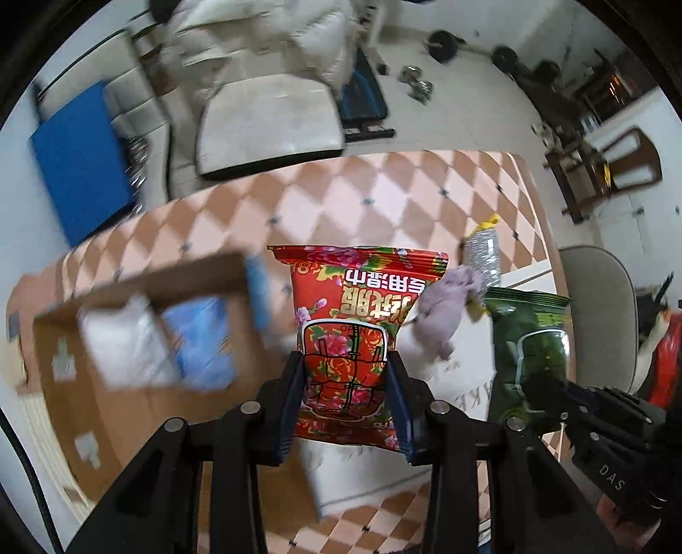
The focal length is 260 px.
- Depth estimate for point (336, 402), please. Use millimetres.
= 112
- Please report the distance between the lens and the lilac cloth at (443, 311). Use millimetres.
= 277
- Is the cushioned seat at (269, 124) at less than 250 mm from the camera?
= no
- I'd like to know the distance between the red flowered wet-wipe pack at (358, 307) and the lilac cloth at (443, 311). Use millimetres.
= 196
- Tell me if the checkered tablecloth at (384, 192) is farther away than the red flowered wet-wipe pack at (358, 307).
= yes
- I need to know: is point (338, 326) nearer the camera than point (384, 483) is?
= yes
- How much distance separates the camera from point (152, 199)? Use millimetres.
= 540
- From the camera's viewpoint, is point (294, 203) closer in than point (395, 378)?
= no
